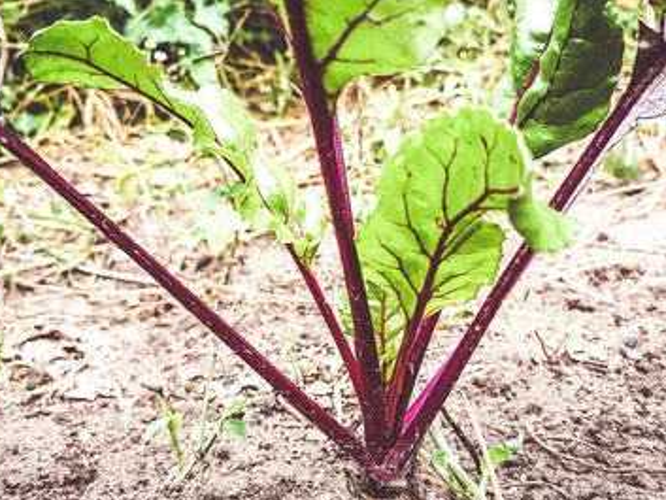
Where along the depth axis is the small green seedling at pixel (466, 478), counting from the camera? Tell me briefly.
Around 36.7 centimetres.
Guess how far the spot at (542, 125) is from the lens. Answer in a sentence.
Its depth is about 32.2 centimetres.
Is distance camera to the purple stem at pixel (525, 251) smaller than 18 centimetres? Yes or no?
no
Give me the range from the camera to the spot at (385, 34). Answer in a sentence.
That's 25.6 centimetres.
